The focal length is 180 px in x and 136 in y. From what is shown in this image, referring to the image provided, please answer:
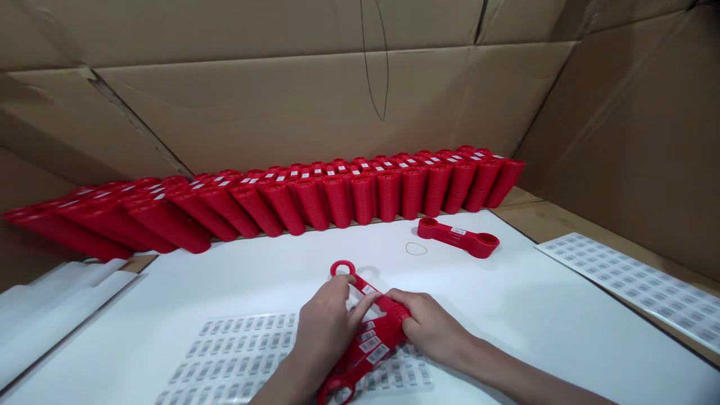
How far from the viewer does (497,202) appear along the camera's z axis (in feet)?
1.603

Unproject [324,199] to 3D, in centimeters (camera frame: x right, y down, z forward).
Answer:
(-9.7, -0.2, 41.4)

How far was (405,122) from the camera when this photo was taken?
47.2cm

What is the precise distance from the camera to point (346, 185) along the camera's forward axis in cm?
41.0

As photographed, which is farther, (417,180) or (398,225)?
(398,225)

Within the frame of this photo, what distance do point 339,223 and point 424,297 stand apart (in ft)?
0.939

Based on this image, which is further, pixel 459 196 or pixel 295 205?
pixel 459 196

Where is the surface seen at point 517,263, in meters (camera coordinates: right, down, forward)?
(0.284, 0.158, 0.340)

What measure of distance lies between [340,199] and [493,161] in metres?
0.366

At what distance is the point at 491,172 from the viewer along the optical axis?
0.417 metres

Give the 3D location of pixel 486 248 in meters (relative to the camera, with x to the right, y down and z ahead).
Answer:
(0.222, 0.118, 0.335)

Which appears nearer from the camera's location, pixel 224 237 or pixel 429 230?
pixel 429 230

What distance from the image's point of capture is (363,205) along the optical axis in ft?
1.421

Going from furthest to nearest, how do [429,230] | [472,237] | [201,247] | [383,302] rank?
1. [201,247]
2. [429,230]
3. [472,237]
4. [383,302]

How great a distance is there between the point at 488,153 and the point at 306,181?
1.549 ft

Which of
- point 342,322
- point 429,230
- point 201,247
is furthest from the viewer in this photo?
point 201,247

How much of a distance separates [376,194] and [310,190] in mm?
152

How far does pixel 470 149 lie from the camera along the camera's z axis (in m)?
0.511

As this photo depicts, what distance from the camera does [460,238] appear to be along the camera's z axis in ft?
1.210

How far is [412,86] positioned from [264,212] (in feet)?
1.710

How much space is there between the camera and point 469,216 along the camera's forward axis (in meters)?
0.485

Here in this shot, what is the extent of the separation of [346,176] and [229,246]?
371 mm

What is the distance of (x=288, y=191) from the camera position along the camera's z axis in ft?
1.251
